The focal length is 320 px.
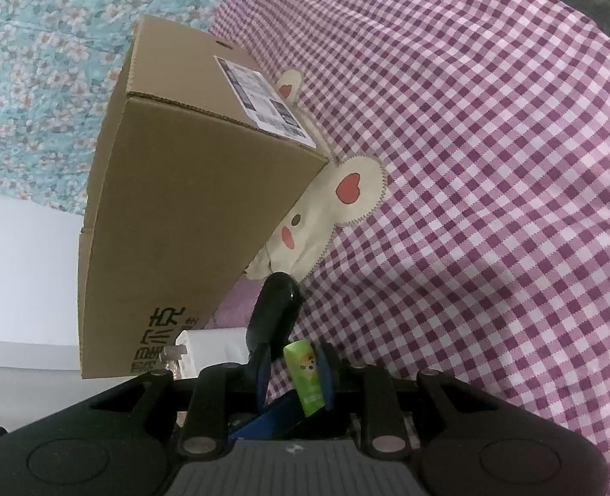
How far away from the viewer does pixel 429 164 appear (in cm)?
12.9

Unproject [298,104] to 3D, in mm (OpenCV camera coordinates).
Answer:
(-4, -97, 205)

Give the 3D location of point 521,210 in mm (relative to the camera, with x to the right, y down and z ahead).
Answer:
(77, -15, 97)

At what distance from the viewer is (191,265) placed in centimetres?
19.9

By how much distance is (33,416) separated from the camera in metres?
0.749

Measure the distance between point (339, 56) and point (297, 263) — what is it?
0.134 metres

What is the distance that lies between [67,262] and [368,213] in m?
1.076

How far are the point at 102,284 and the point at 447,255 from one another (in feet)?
0.626

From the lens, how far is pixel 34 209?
0.874 m

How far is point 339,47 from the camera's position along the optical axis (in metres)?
0.179

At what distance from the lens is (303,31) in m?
0.210

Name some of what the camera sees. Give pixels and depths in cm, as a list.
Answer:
- charger [211,347]: 19.4 cm
- fob [276,312]: 16.7 cm
- box [193,213]: 16.5 cm
- tube [306,377]: 13.4 cm

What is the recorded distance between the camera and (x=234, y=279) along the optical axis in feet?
0.758

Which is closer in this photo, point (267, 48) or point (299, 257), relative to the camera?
point (299, 257)

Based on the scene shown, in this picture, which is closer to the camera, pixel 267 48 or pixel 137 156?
pixel 137 156

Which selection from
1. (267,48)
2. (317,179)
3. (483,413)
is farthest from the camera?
(267,48)

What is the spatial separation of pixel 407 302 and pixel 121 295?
17.7cm

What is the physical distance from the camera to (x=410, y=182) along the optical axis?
136 millimetres
